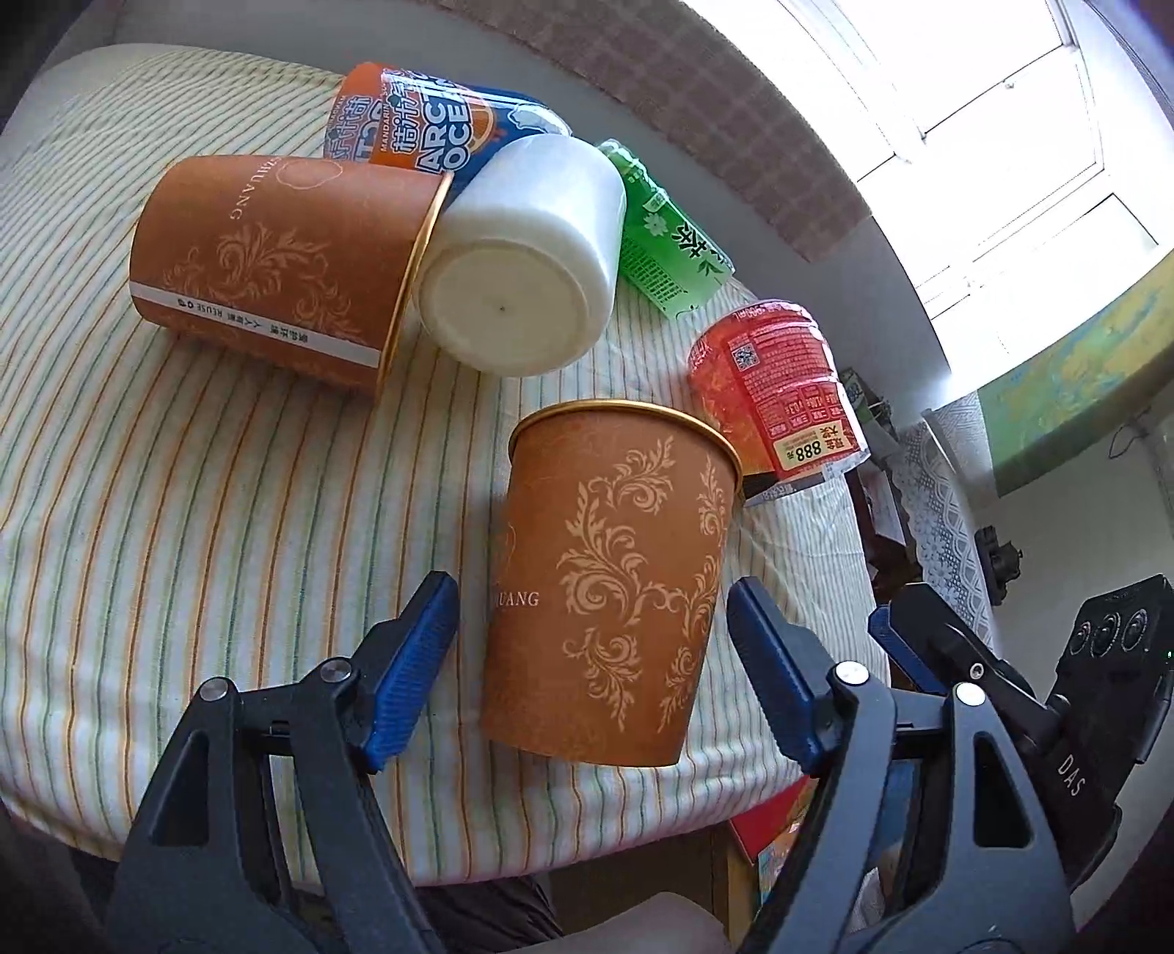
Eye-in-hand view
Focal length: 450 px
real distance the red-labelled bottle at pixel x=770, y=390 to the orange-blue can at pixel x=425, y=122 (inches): 7.9
